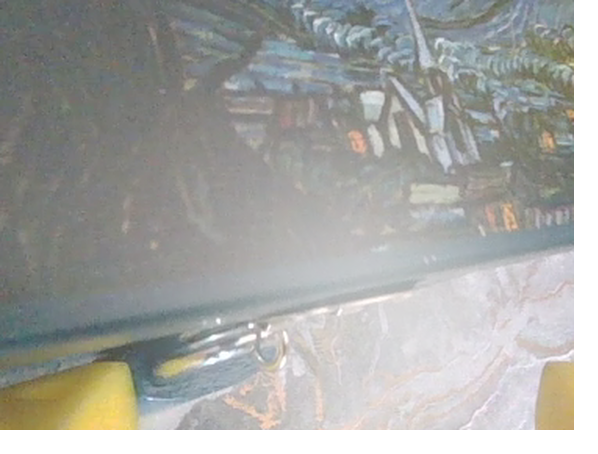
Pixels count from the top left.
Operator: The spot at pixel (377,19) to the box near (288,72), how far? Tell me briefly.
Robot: Looks like 1.7 cm.
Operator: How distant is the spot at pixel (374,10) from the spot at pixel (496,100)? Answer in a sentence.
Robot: It comes to 2.2 cm.
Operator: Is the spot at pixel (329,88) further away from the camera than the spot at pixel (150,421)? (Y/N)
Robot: N
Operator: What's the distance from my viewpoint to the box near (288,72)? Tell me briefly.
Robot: About 6.1 cm.
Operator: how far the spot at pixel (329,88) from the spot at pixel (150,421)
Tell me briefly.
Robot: 8.3 cm or so.
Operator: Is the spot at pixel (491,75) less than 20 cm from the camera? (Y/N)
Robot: Y
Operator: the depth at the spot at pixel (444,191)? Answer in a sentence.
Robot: It's roughly 7.1 cm from the lens.
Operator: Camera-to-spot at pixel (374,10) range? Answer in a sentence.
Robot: It's 7.1 cm away.
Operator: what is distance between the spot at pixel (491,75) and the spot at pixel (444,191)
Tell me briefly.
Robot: About 2.2 cm, straight-line.
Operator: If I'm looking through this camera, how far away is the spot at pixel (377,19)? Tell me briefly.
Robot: 7.1 cm or so.
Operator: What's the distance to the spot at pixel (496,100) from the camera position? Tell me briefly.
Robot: Approximately 8.0 cm.
